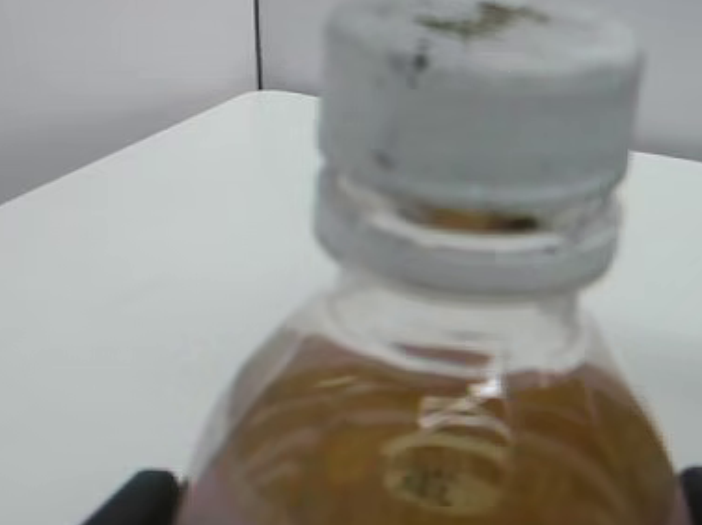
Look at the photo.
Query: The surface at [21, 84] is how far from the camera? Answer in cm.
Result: 62.3 cm
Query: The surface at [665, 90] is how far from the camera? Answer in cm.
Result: 64.2 cm
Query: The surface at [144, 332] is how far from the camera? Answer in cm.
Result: 44.4 cm
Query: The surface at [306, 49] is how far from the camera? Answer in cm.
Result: 76.0 cm
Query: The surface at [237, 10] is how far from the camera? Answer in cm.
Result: 76.6 cm
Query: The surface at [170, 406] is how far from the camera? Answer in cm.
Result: 39.2 cm
